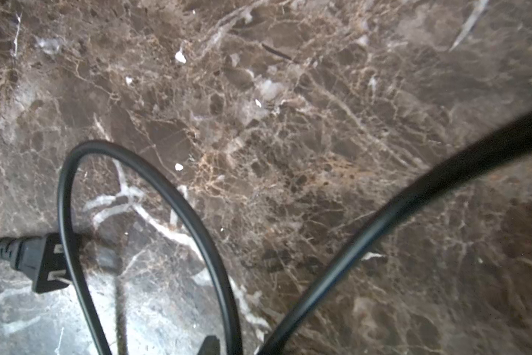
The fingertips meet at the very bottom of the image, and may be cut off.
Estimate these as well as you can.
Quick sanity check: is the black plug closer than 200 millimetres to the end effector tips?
Yes
